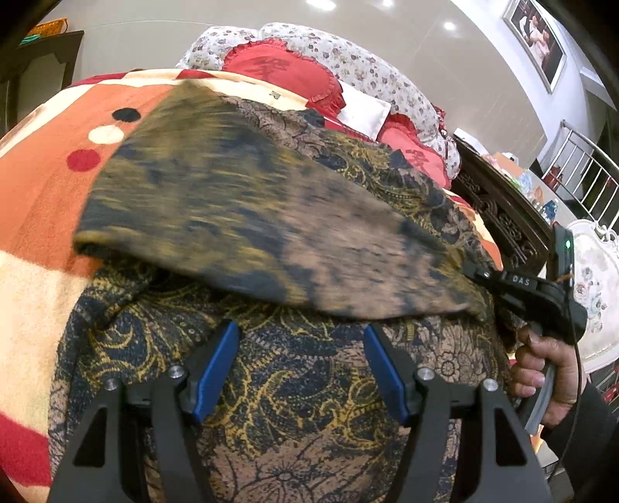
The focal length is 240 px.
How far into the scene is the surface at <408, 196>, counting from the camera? About 25.2 centimeters from the camera.
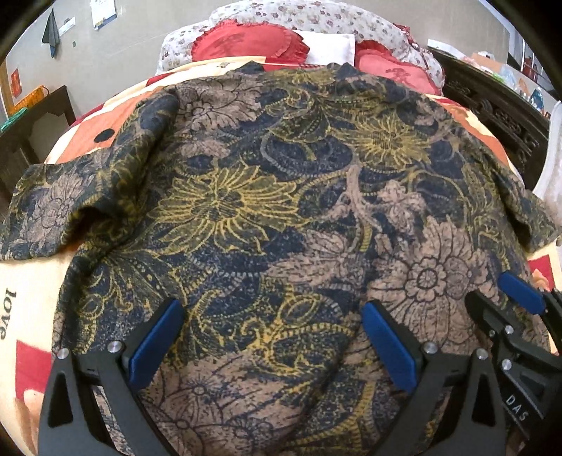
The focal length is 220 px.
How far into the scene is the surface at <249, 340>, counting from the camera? About 9.1 centimeters from the camera.
